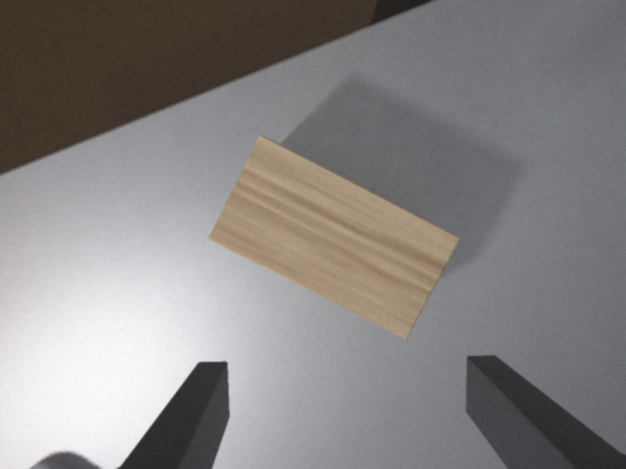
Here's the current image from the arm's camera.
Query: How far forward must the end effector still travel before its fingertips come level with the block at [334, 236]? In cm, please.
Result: ~11.9 cm
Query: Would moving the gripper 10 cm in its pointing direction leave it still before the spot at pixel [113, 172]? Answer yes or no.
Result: yes
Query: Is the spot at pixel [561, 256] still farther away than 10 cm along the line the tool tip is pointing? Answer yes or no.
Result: yes
